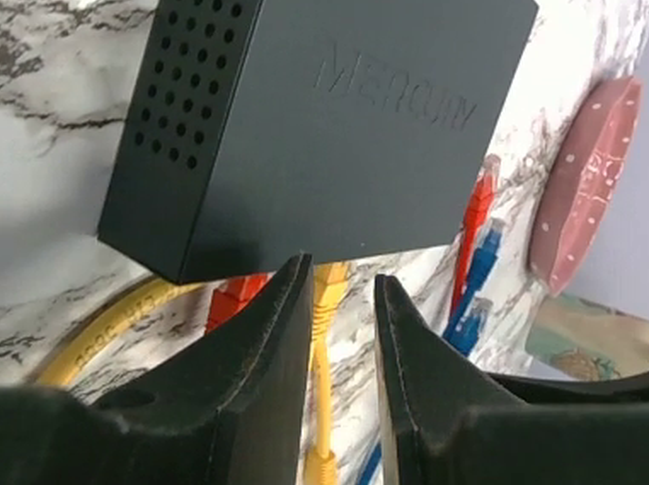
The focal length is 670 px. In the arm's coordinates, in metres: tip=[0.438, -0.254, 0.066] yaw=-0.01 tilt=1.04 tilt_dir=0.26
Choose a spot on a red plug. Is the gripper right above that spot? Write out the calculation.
Red plug: at (225, 296)
Spot straight below the gripper: (275, 256)
Error right in the picture ~ -0.003 m
Error up in the picture ~ -0.020 m
Picture right, in the arm's axes = (cos(yaw), sin(yaw)) = (cos(-0.01), sin(-0.01)) = (1.000, -0.010)
Picture up, in the arm's axes = (-sin(yaw), cos(yaw)) = (0.010, 1.000)
Move = error right * picture right + error up * picture up = -0.003 * (1.000, -0.010) + (-0.020) * (0.010, 1.000) = (-0.003, -0.020) m
New position = tip + move = (0.438, -0.254) + (-0.003, -0.020) = (0.435, -0.274) m
Length of the move = sqrt((-0.003)**2 + (-0.020)**2) = 0.02022 m
Lined up (within 0.02 m)? 0.02022 >= 0.02, so no
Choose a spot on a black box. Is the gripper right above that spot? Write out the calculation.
Black box: at (339, 33)
Spot straight below the gripper: (275, 256)
Error right in the picture ~ 0.027 m
Error up in the picture ~ 0.046 m
Picture right, in the arm's axes = (cos(yaw), sin(yaw)) = (cos(-0.01), sin(-0.01)) = (1.000, -0.010)
Picture up, in the arm's axes = (-sin(yaw), cos(yaw)) = (0.010, 1.000)
Move = error right * picture right + error up * picture up = 0.027 * (1.000, -0.010) + 0.046 * (0.010, 1.000) = (0.027, 0.046) m
New position = tip + move = (0.438, -0.254) + (0.027, 0.046) = (0.465, -0.208) m
Length of the move = sqrt(0.027**2 + 0.046**2) = 0.053 m
Lined up (within 0.02 m)? 0.053 >= 0.02, so no
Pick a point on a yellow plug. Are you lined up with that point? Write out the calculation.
Yellow plug: at (331, 278)
Spot straight below the gripper: (275, 256)
Error right in the picture ~ 0.033 m
Error up in the picture ~ -0.039 m
Picture right, in the arm's axes = (cos(yaw), sin(yaw)) = (cos(-0.01), sin(-0.01)) = (1.000, -0.010)
Picture up, in the arm's axes = (-sin(yaw), cos(yaw)) = (0.010, 1.000)
Move = error right * picture right + error up * picture up = 0.033 * (1.000, -0.010) + (-0.039) * (0.010, 1.000) = (0.033, -0.039) m
New position = tip + move = (0.438, -0.254) + (0.033, -0.039) = (0.471, -0.293) m
Length of the move = sqrt(0.033**2 + (-0.039)**2) = 0.051 m
Lined up (within 0.02 m)? 0.051 >= 0.02, so no
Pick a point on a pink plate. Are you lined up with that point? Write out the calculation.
Pink plate: at (569, 198)
Spot straight below the gripper: (275, 256)
Error right in the picture ~ 0.316 m
Error up in the picture ~ -0.184 m, after correcting for the viewing angle (in raw pixels, the point is above the landing spot)
Picture right, in the arm's axes = (cos(yaw), sin(yaw)) = (cos(-0.01), sin(-0.01)) = (1.000, -0.010)
Picture up, in the arm's axes = (-sin(yaw), cos(yaw)) = (0.010, 1.000)
Move = error right * picture right + error up * picture up = 0.316 * (1.000, -0.010) + (-0.184) * (0.010, 1.000) = (0.314, -0.187) m
New position = tip + move = (0.438, -0.254) + (0.314, -0.187) = (0.752, -0.441) m
Length of the move = sqrt(0.314**2 + (-0.187)**2) = 0.365 m
Lined up (within 0.02 m)? 0.365 >= 0.02, so no
